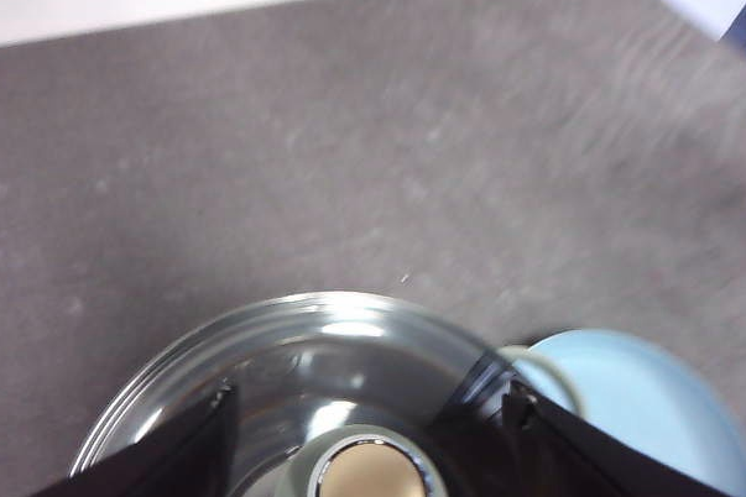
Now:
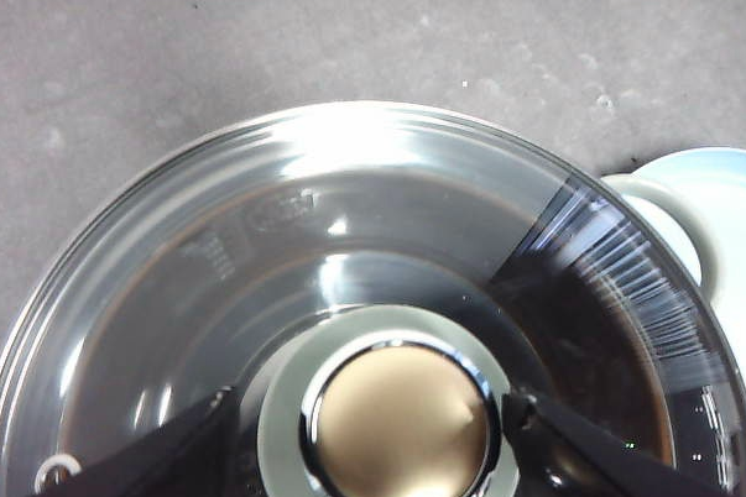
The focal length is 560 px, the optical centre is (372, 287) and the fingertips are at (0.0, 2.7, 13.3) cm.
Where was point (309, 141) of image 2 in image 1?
[301, 318]
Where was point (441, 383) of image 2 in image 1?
[398, 469]
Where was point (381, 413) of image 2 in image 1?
[361, 484]
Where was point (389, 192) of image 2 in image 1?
[355, 355]
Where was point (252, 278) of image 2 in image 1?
[253, 414]
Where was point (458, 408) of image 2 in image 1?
[409, 487]
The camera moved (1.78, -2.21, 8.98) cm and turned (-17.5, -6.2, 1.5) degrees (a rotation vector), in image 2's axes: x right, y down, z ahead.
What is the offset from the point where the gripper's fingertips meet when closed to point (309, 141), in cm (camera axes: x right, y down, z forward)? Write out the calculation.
Same point in image 1: (301, 318)
Lens distortion: small
Without the rotation = (301, 318) rotated by (17.5, 6.2, -1.5) degrees = (360, 145)
Shift in x = 360 - 309 = 51 px
Pixels from centre = 360 - 372 = -12 px
Depth = (focal length * move right - pixels from centre * move ahead) / shift = (560 * 1.78 - (-12) * 8.98) / 51 = (996.8 - (-107.76)) / 51 = 1104.56 / 51 = 21.7 cm
Right of the camera = (x - centre x) * depth / focal length = (309 - 372) * 21.7 / 560 = -2.4 cm
Down from the camera = (y - centre y) * depth / focal length = (141 - 287) * 21.7 / 560 = -5.7 cm
From the fingertips = (right, down, depth) - fingertips = (-2.4, -5.7, 21.7) - (0.0, 2.7, 13.3) = (-2.4, -8.4, 8.4) cm
Between the fingers? no
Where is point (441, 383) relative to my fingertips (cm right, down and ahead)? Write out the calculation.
Same point in image 1: (398, 469)
Lens distortion: small
Without the rotation = (398, 469) rotated by (17.5, 6.2, -1.5) degrees = (459, 291)
Shift in y = 291 - 383 = -92 px
Pixels from centre = 291 - 287 = 4 px
Depth = (focal length * move down - pixels from centre * move ahead) / shift = (560 * (-2.21) - 4 * 8.98) / (-92) = (-1237.6 - 35.92) / (-92) = -1273.52 / (-92) = 13.8 cm
Right of the camera = (x - centre x) * depth / focal length = (441 - 372) * 13.8 / 560 = 1.7 cm
Down from the camera = (y - centre y) * depth / focal length = (383 - 287) * 13.8 / 560 = 2.4 cm
From the fingertips = (right, down, depth) - fingertips = (1.7, 2.4, 13.8) - (0.0, 2.7, 13.3) = (1.7, -0.3, 0.5) cm
Between the fingers? maybe
